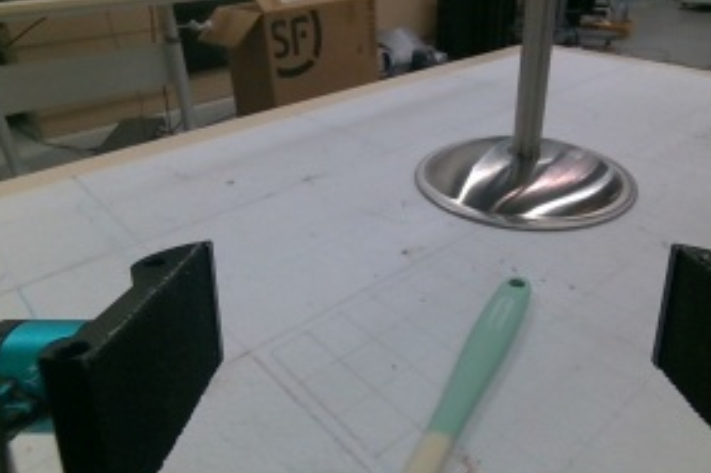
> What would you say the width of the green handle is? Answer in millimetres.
17 millimeters.
